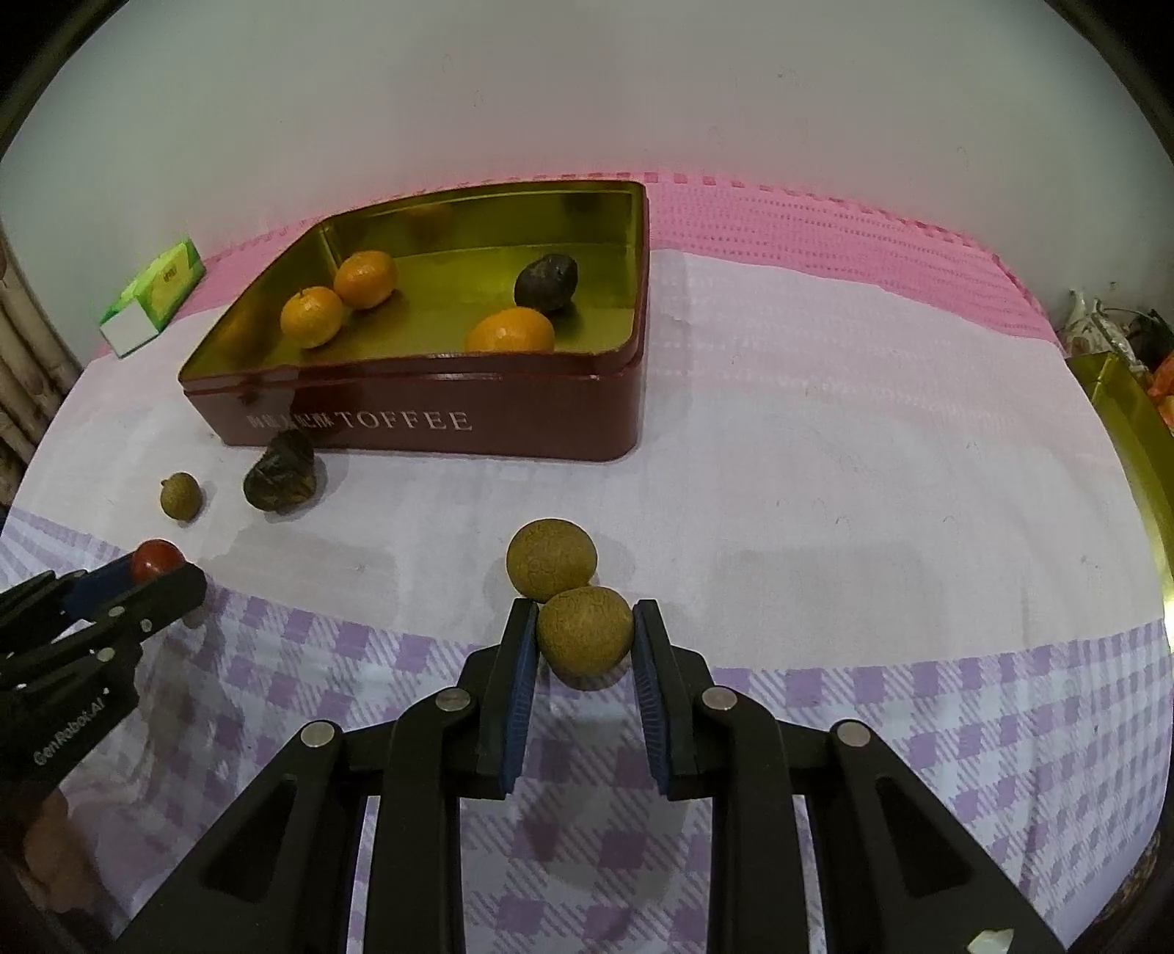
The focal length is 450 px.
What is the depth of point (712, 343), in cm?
20.8
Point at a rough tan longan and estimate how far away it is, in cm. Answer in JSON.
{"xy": [584, 637], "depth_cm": 10.7}
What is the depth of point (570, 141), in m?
0.318
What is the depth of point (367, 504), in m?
0.170
